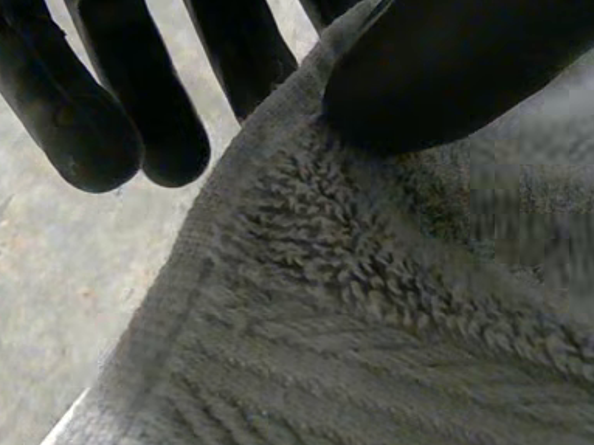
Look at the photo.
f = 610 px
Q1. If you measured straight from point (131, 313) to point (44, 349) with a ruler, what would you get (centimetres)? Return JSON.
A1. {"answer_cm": 7.3}

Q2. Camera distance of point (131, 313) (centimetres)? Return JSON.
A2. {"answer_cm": 50.5}

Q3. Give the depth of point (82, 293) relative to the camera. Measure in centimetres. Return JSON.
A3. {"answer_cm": 48.5}

